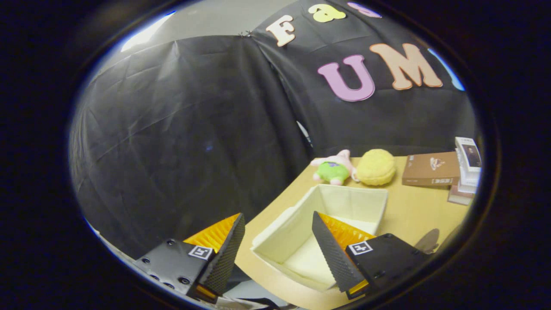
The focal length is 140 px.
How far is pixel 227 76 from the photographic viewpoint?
1.984 ft

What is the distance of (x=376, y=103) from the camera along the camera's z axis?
57.0cm

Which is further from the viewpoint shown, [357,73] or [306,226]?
[357,73]

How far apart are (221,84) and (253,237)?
2.782 feet

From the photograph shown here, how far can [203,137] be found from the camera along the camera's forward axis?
21.58 inches

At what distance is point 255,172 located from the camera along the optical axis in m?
0.71

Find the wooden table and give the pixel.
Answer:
[413, 211]

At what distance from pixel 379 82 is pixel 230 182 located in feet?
3.15

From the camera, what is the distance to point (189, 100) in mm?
495

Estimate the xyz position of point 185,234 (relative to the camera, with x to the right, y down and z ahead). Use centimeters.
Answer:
(-43.0, 39.4, 45.6)

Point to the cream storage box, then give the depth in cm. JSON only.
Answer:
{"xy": [301, 224], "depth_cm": 31.7}

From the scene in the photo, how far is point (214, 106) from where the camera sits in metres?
0.58

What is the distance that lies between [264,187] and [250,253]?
0.40m

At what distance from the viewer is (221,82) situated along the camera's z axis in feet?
1.93

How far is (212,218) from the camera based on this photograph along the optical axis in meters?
0.55

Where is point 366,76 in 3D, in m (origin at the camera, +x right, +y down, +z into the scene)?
(0.469, -0.513, 0.513)

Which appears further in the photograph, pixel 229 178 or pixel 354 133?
pixel 354 133

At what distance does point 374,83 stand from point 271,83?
0.64 metres
